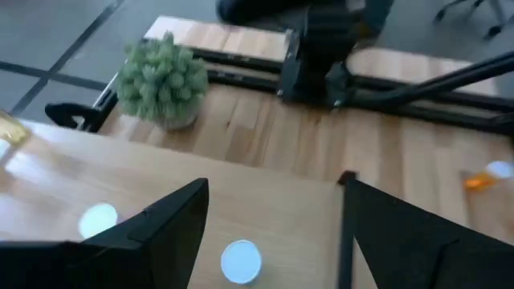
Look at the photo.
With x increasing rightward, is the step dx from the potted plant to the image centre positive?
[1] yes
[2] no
1
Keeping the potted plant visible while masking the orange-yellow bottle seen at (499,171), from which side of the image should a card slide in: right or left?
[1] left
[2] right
2
